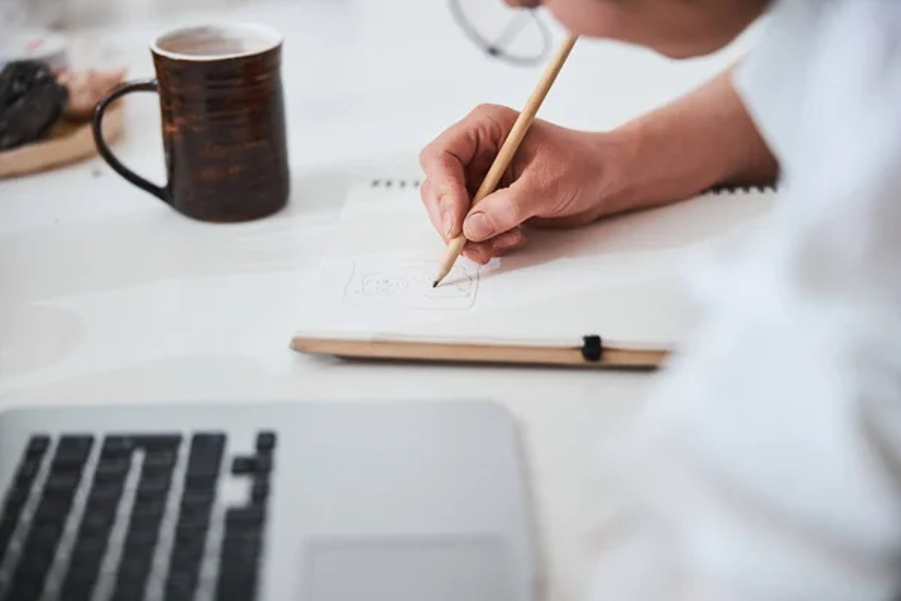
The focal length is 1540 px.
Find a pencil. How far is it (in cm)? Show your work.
Position in the image: (511, 146)
Edges: (433, 284), (571, 35)
Apparent size = √((571 − 433)² + (284 − 35)²) = 285 px
Real size ≈ 15.3 cm
Distance from the camera = focal length × real size ÷ apparent size = 1540 × 15.3 ÷ 285 = 82.7 cm
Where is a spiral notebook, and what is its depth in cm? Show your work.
Position in the image: (512, 287)
Edges: (301, 310), (769, 206)
Apparent size = √((769 − 301)² + (310 − 206)²) = 479 px
Real size ≈ 25.0 cm
Distance from the camera = focal length × real size ÷ apparent size = 1540 × 25.0 ÷ 479 = 80.4 cm
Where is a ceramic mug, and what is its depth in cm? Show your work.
Position in the image: (215, 122)
Edges: (207, 26), (224, 221)
Apparent size = √((224 − 207)² + (221 − 26)²) = 196 px
Real size ≈ 11.1 cm
Distance from the camera = focal length × real size ÷ apparent size = 1540 × 11.1 ÷ 196 = 87.2 cm
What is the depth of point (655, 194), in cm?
89.2
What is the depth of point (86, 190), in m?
0.940
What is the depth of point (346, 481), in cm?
67.5
